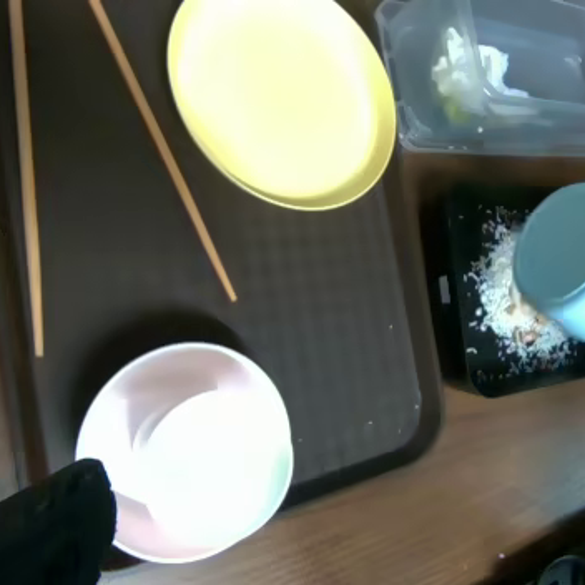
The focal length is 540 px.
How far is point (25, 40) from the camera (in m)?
0.324
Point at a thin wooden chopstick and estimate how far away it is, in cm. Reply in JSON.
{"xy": [223, 275], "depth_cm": 37.1}
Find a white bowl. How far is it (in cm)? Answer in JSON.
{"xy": [193, 376], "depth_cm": 32.3}
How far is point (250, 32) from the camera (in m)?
0.404
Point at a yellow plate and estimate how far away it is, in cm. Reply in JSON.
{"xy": [278, 77], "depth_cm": 41.3}
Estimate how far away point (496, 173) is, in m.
0.538
